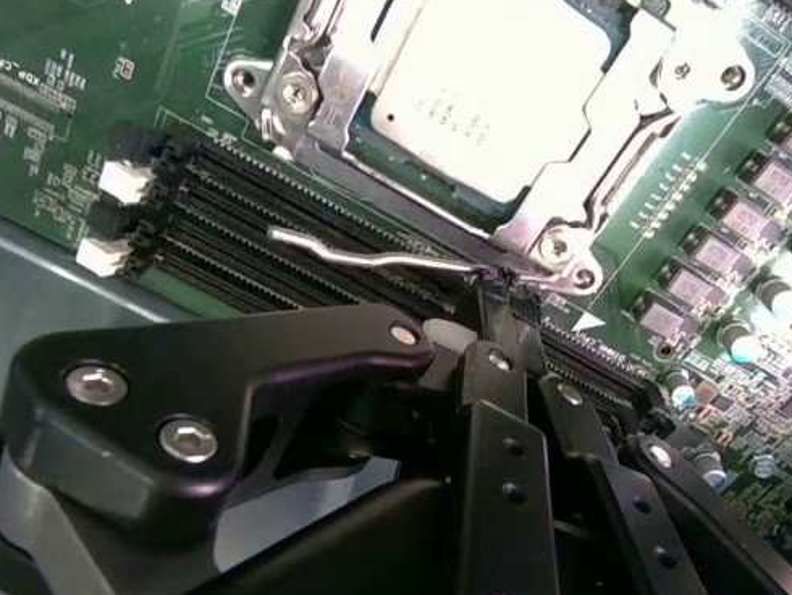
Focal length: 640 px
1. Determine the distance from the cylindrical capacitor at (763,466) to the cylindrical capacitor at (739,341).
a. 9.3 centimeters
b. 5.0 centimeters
b
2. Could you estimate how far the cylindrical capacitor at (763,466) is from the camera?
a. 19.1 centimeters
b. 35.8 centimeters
a
